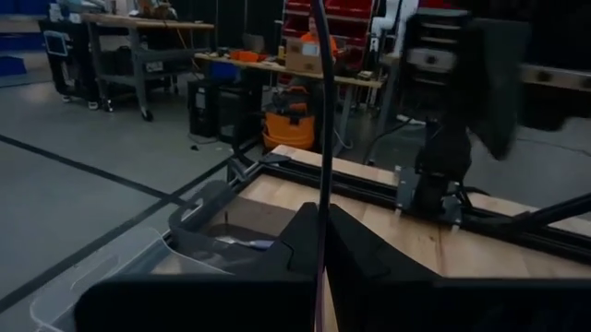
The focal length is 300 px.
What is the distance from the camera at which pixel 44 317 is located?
270 millimetres

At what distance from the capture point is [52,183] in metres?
2.04

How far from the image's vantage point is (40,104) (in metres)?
3.38

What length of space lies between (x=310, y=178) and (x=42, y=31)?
4.06 metres

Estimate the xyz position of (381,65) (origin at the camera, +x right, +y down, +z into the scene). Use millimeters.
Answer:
(660, -807, 2335)

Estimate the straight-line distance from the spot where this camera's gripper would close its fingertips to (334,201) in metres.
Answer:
0.51

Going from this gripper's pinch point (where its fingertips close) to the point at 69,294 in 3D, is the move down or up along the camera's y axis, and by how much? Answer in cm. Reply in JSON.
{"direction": "down", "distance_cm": 10.7}

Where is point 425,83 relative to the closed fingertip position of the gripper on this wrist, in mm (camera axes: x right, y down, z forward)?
(77, -78, 94)

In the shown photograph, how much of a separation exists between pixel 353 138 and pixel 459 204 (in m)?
2.73

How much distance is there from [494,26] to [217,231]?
445mm

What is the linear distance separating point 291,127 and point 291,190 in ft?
6.60

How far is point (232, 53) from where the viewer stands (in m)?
2.92

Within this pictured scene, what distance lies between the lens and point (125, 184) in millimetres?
2126

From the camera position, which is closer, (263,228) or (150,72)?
(263,228)

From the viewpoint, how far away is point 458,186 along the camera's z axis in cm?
59.4

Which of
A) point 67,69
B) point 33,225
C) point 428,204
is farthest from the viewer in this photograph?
point 67,69

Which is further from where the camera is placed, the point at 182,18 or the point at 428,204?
the point at 182,18

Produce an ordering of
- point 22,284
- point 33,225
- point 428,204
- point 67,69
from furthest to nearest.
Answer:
point 67,69 → point 33,225 → point 22,284 → point 428,204

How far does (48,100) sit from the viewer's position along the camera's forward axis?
3.53 m

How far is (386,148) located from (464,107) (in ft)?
9.32

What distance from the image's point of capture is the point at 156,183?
2184 mm

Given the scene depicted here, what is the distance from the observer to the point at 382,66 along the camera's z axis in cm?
233.6

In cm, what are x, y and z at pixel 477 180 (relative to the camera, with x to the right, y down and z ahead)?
(160.4, 10.2, 264.1)

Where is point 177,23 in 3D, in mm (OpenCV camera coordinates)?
(-1371, -1666, 3397)

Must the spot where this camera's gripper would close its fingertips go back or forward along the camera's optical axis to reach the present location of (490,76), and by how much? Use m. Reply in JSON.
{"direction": "forward", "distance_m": 0.047}

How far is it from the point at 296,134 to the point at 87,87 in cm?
259.0

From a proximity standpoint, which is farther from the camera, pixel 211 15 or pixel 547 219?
pixel 211 15
